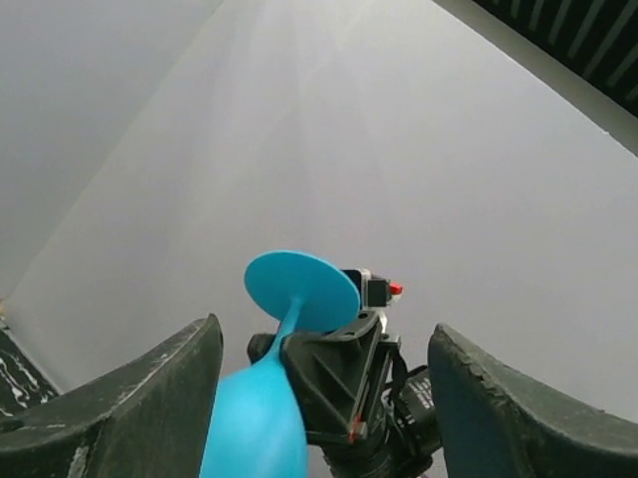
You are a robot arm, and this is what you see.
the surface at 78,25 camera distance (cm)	78.3
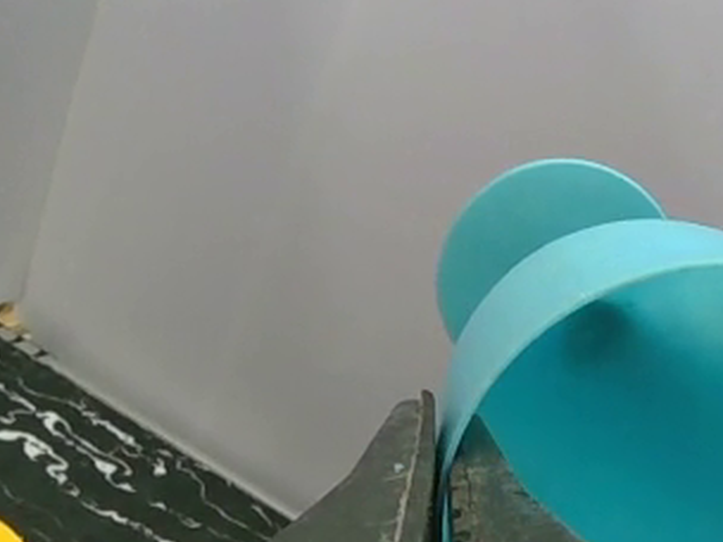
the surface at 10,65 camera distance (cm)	83.4
